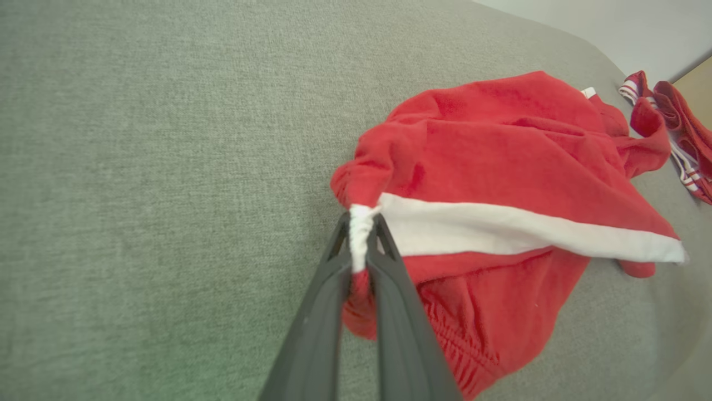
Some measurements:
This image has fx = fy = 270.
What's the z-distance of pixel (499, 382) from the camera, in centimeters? 12.1
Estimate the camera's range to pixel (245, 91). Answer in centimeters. 13.8
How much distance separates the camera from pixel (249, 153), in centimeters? 12.3
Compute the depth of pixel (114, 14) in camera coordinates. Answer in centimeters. 13.7
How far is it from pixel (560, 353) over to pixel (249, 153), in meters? 0.184
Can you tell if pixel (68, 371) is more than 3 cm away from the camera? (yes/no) Yes
